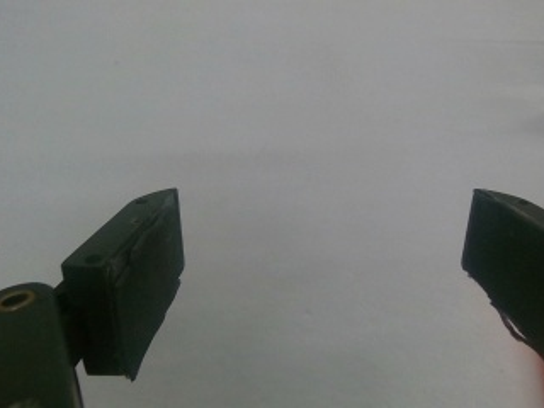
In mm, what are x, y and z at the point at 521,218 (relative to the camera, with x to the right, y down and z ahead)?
(54, 3, 78)

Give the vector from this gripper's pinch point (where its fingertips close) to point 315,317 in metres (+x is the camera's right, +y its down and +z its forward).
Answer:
(0.002, 0.040, 0.025)

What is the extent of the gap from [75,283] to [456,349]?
130mm

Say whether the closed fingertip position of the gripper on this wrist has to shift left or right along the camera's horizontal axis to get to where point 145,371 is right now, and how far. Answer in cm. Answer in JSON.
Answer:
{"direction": "left", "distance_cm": 5.5}

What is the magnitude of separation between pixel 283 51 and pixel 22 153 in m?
0.151

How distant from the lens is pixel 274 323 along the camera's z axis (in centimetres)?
13.3

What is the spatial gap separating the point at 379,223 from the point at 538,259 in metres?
0.089

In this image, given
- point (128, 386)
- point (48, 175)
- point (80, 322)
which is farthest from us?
point (48, 175)

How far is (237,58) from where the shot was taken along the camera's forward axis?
219mm

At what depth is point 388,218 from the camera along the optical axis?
164 mm

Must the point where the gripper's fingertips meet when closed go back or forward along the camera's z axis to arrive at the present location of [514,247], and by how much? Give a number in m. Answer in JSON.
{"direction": "back", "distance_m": 0.031}

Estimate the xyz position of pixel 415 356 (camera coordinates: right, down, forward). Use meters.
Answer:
(0.052, 0.055, 0.131)

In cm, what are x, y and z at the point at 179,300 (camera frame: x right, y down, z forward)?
(-3.4, 3.5, 13.5)

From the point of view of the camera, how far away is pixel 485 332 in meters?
0.138

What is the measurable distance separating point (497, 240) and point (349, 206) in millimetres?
83

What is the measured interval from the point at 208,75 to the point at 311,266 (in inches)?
4.92

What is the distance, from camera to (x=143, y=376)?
0.394ft

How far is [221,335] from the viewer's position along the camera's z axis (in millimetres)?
130

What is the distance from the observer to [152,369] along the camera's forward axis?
12.2 centimetres

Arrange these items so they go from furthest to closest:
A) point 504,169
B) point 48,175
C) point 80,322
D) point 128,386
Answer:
point 504,169, point 48,175, point 128,386, point 80,322

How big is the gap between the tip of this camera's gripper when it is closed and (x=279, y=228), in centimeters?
4.7

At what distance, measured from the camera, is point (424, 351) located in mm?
132

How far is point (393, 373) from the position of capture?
12.7 cm

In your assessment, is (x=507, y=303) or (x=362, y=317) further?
(x=362, y=317)

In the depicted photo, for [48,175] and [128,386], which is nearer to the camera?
[128,386]

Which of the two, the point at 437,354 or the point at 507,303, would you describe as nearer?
the point at 507,303

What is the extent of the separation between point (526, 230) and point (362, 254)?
0.261 ft
